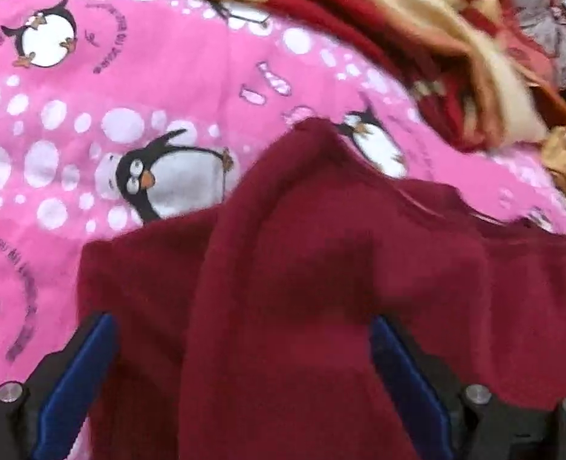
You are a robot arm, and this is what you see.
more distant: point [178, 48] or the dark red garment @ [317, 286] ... Point [178, 48].
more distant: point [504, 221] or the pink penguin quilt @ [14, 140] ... Point [504, 221].
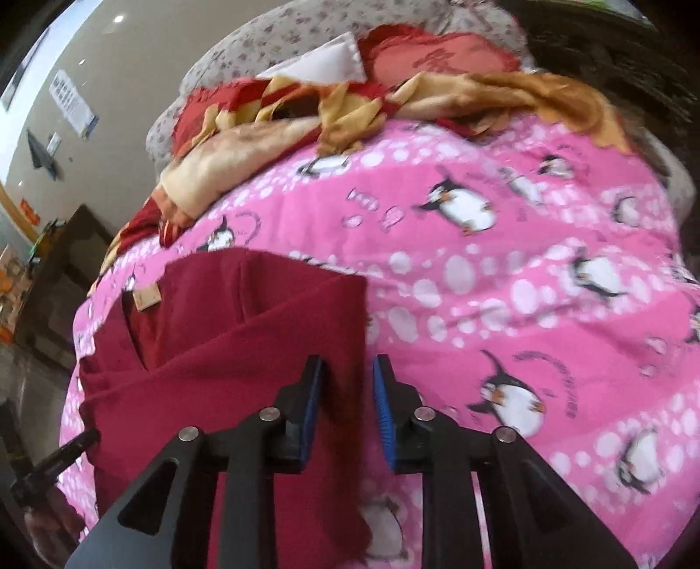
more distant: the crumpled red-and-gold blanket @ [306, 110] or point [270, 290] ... The crumpled red-and-gold blanket @ [306, 110].
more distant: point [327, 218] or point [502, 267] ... Point [327, 218].
